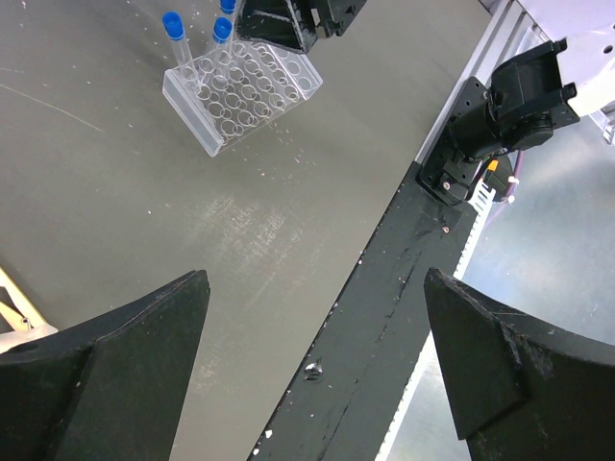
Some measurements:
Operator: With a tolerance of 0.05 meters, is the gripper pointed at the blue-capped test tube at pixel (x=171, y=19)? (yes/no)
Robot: No
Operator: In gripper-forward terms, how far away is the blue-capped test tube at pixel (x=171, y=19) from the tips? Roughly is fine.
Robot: About 21 centimeters
